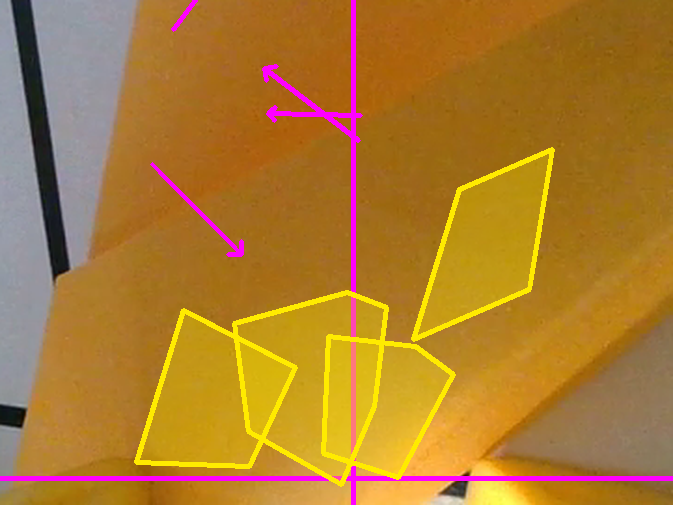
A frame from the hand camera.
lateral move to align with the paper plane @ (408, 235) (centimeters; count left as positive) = -1.0
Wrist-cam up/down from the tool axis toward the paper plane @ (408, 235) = up
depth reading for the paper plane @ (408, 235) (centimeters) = 8.2
